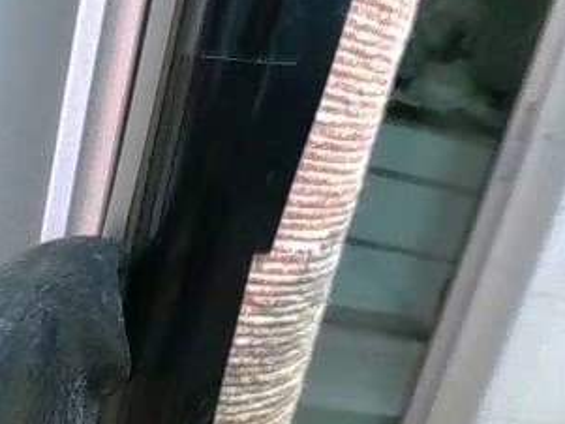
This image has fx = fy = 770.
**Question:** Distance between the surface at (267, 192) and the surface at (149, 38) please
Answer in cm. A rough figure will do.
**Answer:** 2 cm

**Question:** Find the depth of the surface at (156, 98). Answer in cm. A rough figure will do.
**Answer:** 9 cm

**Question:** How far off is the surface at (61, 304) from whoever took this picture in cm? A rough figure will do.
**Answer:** 8 cm

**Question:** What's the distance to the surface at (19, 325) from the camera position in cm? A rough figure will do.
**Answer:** 7 cm

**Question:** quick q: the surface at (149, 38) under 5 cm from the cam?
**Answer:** no

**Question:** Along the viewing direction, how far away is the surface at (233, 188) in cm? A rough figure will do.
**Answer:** 9 cm

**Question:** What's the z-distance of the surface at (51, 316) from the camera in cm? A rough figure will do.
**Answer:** 8 cm

